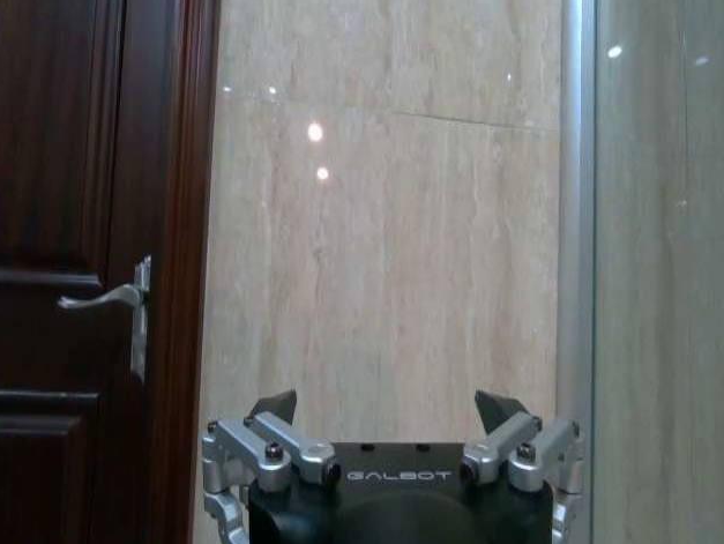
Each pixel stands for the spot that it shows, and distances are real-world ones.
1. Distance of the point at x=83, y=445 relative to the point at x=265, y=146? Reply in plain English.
The segment joining the point at x=265, y=146 and the point at x=83, y=445 has a length of 0.471 m.
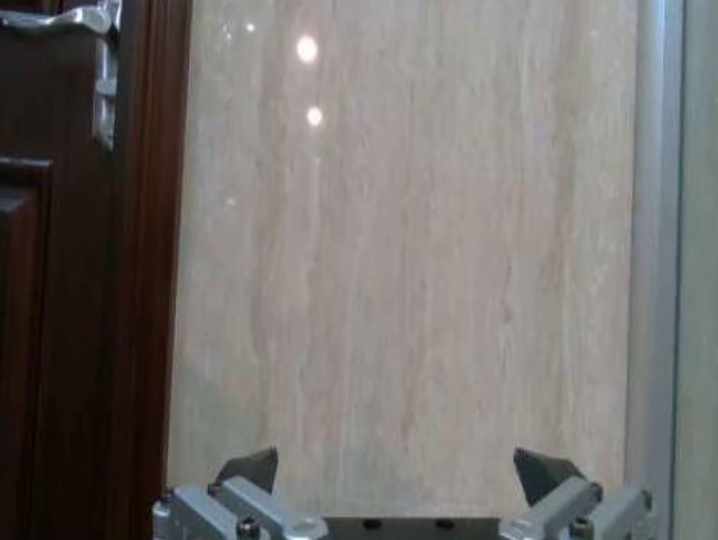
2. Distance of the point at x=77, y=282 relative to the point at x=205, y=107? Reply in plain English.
The segment joining the point at x=205, y=107 and the point at x=77, y=282 has a length of 0.250 m.
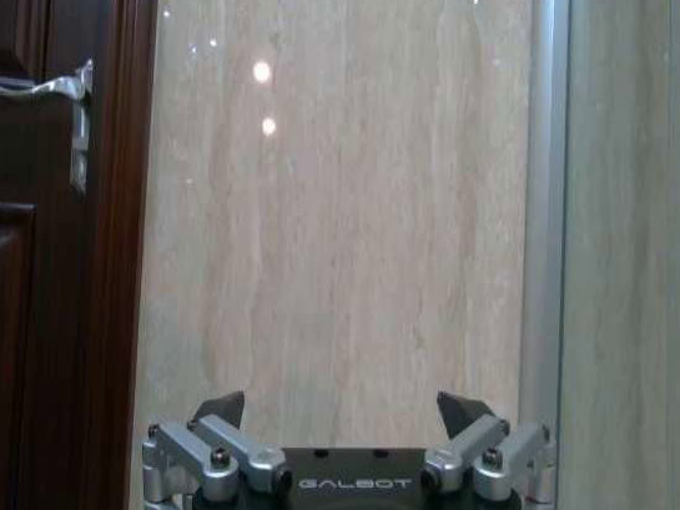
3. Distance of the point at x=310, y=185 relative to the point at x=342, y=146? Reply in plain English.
The segment joining the point at x=342, y=146 and the point at x=310, y=185 has a length of 0.061 m.
